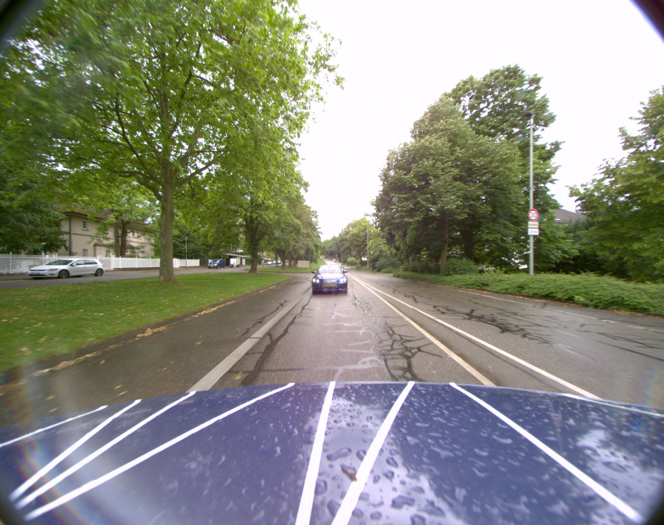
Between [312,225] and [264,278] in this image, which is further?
[312,225]

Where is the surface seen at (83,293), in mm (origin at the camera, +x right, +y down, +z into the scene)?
(-10035, 1135, 9381)

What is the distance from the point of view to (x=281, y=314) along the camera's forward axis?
25.8 ft

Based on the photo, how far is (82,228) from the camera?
29786 millimetres

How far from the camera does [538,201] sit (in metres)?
18.4

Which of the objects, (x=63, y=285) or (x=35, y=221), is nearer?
(x=63, y=285)

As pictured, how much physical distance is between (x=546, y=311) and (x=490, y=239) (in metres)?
7.77

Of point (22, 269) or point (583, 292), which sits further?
point (22, 269)

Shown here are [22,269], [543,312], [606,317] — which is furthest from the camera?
[22,269]

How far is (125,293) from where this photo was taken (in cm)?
981

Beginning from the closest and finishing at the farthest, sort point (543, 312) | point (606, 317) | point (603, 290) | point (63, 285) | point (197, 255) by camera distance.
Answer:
point (606, 317), point (603, 290), point (543, 312), point (63, 285), point (197, 255)

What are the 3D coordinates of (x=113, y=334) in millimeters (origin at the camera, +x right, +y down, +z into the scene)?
(-5094, 1608, 5409)

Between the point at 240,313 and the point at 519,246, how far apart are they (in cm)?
2258

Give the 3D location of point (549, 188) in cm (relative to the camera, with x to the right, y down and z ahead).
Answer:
(1665, -589, 1796)

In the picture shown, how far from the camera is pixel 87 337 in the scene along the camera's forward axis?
521 cm

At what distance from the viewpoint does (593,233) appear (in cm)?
1369

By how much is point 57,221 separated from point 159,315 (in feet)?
94.2

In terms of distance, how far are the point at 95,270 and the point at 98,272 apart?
390 mm

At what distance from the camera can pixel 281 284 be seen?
19.0 m

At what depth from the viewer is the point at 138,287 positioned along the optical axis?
11329 millimetres

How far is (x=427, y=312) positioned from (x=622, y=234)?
547 inches

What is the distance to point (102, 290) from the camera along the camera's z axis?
10146 mm

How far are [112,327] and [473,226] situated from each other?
86.9 feet
